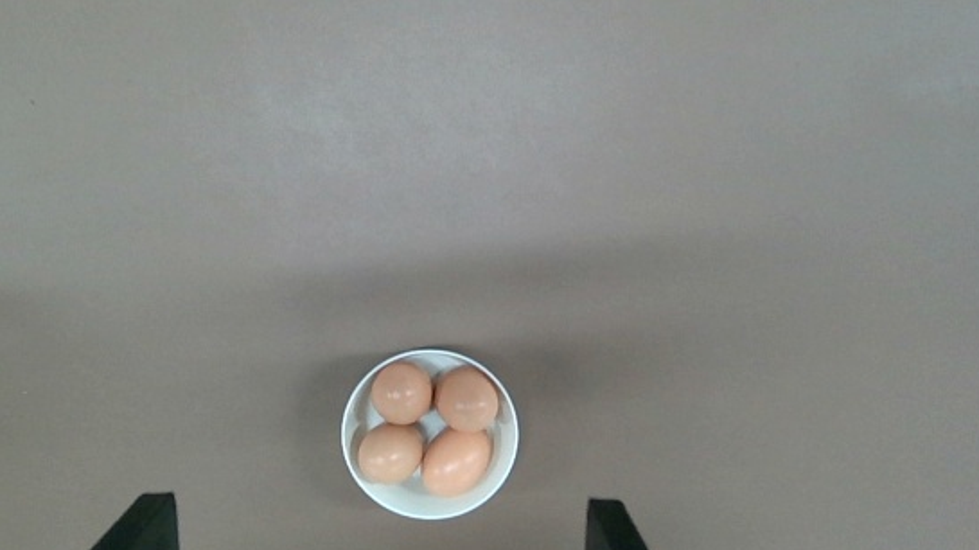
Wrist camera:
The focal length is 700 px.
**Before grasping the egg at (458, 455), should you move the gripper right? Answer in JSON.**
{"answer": true}

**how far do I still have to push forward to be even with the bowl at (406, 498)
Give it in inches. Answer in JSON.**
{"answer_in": 12.1}

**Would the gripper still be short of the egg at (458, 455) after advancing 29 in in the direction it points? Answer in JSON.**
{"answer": false}

